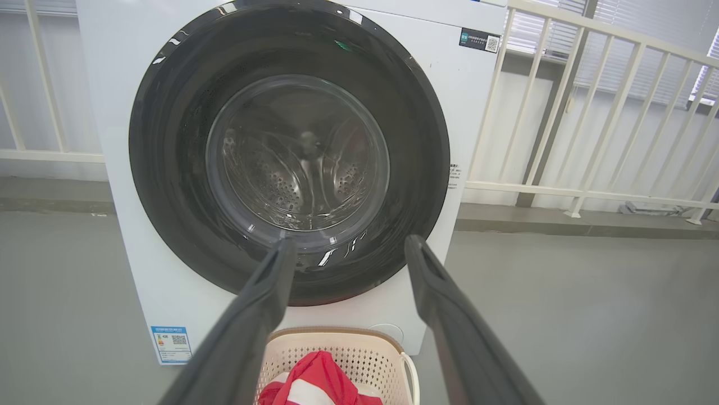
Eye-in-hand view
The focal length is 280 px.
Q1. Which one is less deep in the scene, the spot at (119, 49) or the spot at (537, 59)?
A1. spot at (119, 49)

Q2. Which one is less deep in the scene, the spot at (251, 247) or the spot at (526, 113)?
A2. spot at (251, 247)

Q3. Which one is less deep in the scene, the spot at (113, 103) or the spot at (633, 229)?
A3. spot at (113, 103)

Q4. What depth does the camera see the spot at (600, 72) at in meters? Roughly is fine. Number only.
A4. 1.4

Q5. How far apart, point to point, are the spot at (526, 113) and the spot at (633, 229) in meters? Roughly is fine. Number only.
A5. 1.0

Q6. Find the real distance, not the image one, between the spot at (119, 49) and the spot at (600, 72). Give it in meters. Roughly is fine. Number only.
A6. 2.0

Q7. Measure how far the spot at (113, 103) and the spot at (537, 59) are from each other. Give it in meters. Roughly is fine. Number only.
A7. 1.7

